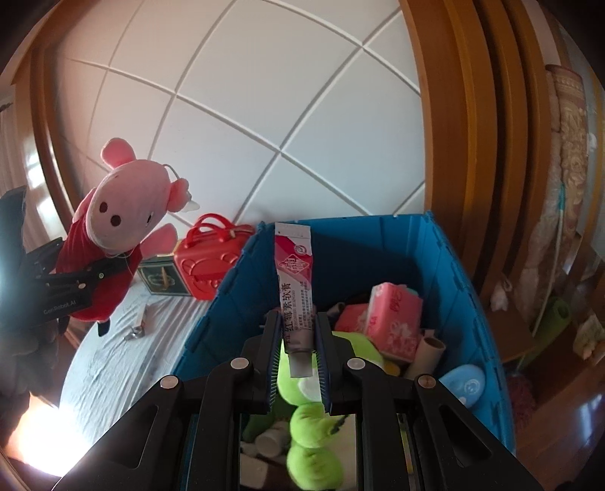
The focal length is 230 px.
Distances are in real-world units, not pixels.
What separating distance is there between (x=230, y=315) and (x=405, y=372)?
311mm

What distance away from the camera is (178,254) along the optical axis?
0.70 meters

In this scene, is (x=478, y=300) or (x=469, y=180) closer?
(x=478, y=300)

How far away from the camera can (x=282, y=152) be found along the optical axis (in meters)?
0.67

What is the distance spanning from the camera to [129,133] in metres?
0.61

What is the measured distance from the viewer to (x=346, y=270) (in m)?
0.61

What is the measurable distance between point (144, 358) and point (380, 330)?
751mm

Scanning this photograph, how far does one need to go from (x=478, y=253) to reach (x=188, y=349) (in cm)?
88.2

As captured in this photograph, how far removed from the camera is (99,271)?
0.14 m

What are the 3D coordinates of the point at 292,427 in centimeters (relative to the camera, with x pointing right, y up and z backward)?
(-0.7, -16.4, -18.1)

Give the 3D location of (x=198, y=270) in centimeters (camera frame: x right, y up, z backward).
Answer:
(-33.7, -4.6, -72.2)

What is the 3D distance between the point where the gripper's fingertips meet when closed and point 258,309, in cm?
34.4

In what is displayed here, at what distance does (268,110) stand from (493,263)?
0.95 m

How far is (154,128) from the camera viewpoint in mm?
613

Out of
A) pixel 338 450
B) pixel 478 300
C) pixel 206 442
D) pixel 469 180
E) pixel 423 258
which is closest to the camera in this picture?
pixel 206 442

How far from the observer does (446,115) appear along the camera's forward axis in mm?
454

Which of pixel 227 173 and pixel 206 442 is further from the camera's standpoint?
pixel 227 173

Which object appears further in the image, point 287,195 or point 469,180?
point 287,195

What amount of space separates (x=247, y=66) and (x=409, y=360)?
0.83 meters

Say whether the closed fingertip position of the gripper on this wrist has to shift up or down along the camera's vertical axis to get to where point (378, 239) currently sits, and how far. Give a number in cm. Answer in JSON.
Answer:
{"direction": "up", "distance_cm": 7.8}

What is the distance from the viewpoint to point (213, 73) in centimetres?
51.6

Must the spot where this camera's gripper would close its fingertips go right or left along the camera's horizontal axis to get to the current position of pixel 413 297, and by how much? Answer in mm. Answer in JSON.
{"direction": "right", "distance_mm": 197}

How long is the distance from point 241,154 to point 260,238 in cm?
34.8

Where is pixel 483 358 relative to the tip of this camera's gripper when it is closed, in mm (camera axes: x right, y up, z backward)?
(219, -86, -66)

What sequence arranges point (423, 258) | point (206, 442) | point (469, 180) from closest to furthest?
point (206, 442) → point (423, 258) → point (469, 180)

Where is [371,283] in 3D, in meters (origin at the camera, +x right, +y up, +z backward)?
(0.194, -0.073, -0.615)

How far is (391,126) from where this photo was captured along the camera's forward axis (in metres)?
0.59
